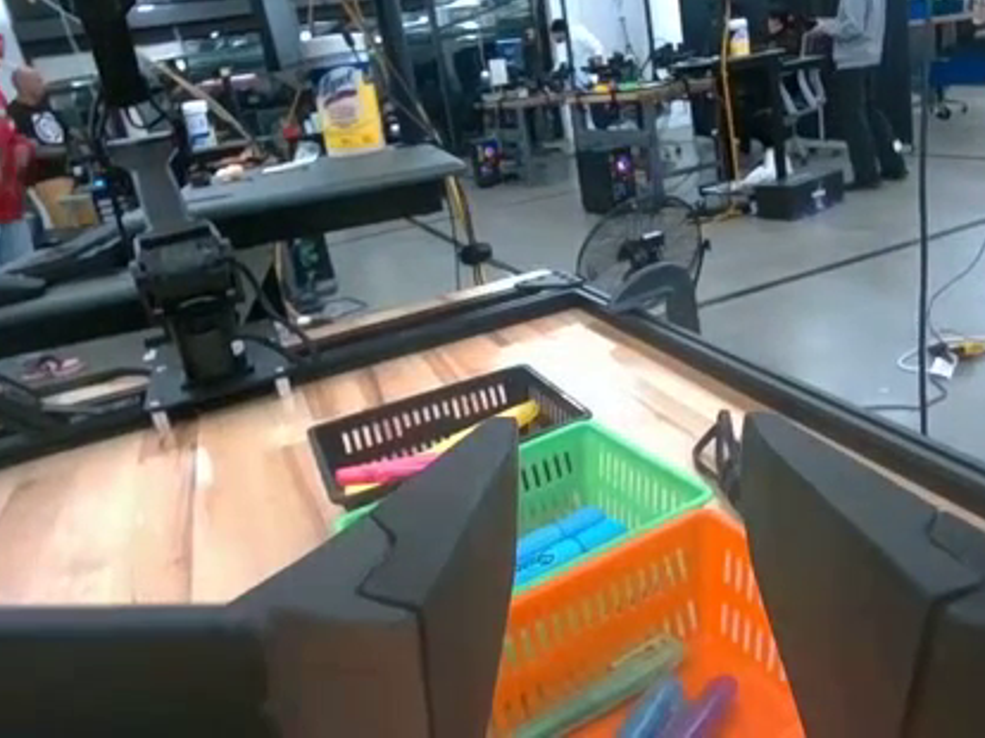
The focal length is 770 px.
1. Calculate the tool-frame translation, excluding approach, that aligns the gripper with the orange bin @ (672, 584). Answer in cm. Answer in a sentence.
In the gripper's own frame, pointing the fingers straight at the orange bin @ (672, 584) calls for a shift of 3.8 centimeters right and 17.6 centimeters down.
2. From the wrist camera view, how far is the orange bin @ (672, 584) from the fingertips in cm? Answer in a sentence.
The gap between the jaw tips and the orange bin is about 25.6 centimeters.
